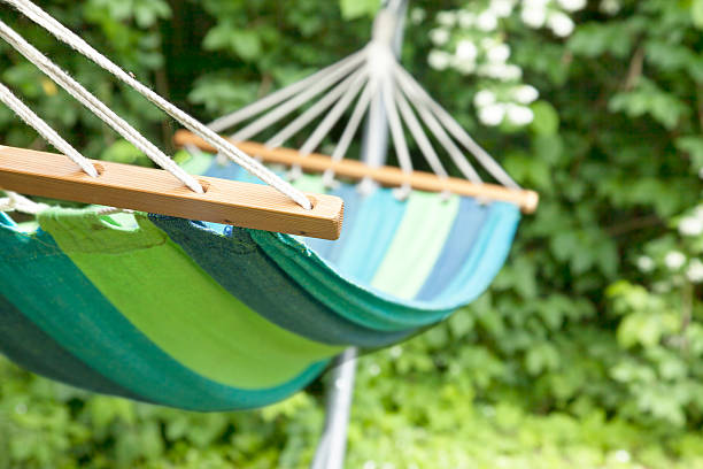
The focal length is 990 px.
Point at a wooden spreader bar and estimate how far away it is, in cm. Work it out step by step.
Position in the image: (377, 175)
Edge pixels: (177, 137), (535, 202)
Size in pixels = √((535 - 177)² + (202 - 137)²) = 364 px
Actual size ≈ 82.0 cm
Depth = focal length · actual size / size in pixels = 990 · 82.0 / 364 = 223.0 cm
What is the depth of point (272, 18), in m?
2.75
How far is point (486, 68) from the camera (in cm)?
248.3
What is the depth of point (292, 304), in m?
1.54
